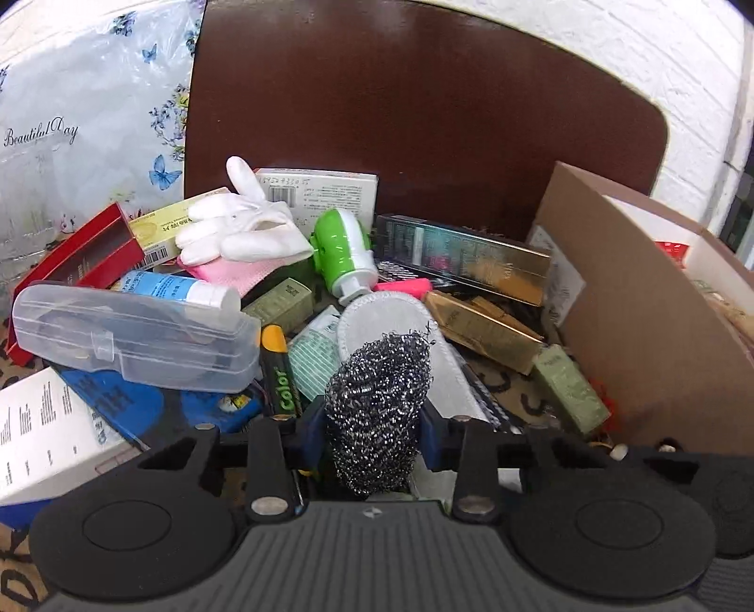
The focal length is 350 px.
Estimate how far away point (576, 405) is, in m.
0.174
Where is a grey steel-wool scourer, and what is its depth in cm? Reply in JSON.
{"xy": [377, 414], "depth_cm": 11.7}
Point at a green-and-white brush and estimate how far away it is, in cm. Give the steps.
Position in the image: (344, 250)
Edges: (316, 268), (369, 240)
Apparent size = sqrt((369 - 316)^2 + (268 - 240)^2) = 60 px
Actual size: about 4.1 cm
Depth = focal length * actual size / apparent size = 350 * 4.1 / 60 = 23.9 cm
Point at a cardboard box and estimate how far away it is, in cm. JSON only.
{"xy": [636, 330], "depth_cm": 16.4}
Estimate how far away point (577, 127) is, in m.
0.253
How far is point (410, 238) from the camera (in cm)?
27.0
